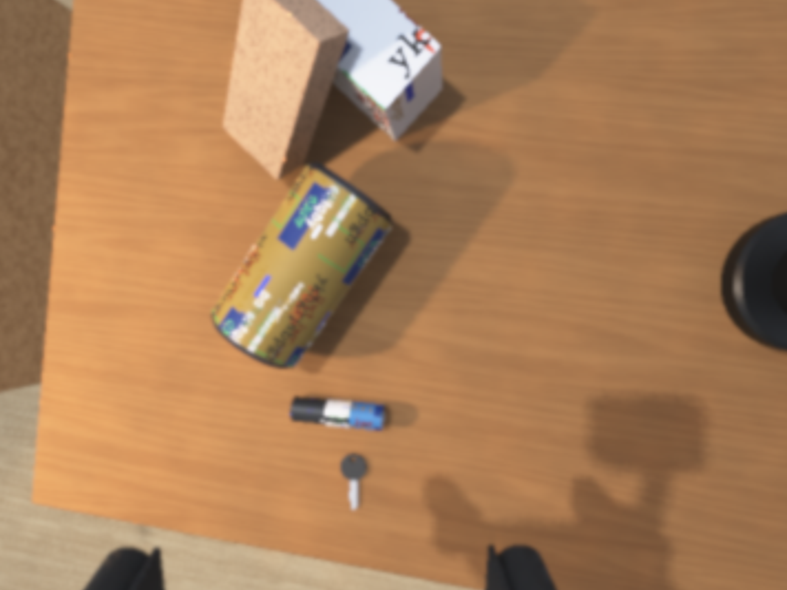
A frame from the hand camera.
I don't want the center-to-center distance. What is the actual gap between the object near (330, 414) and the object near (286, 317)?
About 1 inch
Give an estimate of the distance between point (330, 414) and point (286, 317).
About 3 inches
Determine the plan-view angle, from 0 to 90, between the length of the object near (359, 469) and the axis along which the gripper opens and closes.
About 73°
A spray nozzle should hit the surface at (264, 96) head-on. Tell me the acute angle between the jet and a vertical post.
About 48°
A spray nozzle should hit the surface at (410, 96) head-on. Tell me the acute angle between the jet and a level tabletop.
About 1°
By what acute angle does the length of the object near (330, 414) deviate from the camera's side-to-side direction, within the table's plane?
About 4°
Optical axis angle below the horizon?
About 84°
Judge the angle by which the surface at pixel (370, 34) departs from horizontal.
About 0°
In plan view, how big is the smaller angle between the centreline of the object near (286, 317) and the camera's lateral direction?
About 55°
